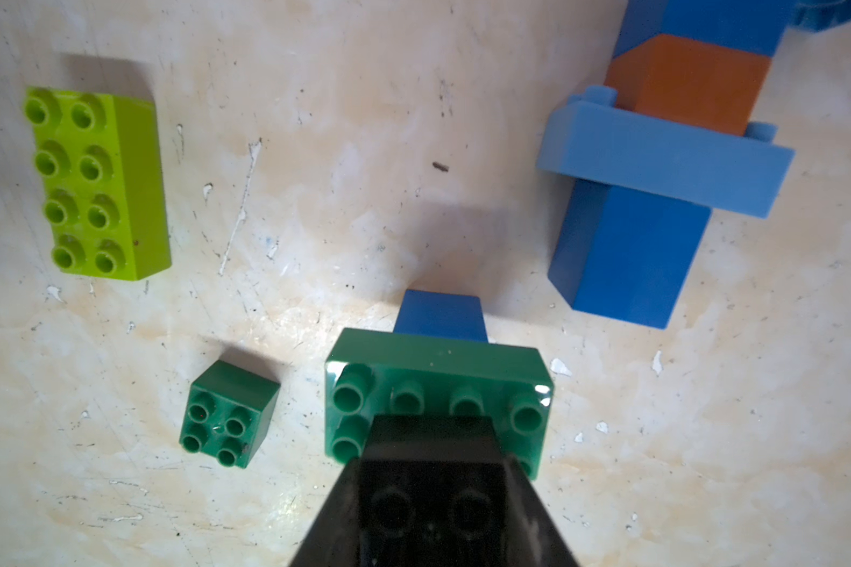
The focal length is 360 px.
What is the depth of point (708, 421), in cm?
16.2
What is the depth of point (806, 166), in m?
0.13
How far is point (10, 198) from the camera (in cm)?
15.7
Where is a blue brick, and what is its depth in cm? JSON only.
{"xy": [434, 314], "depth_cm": 13.9}
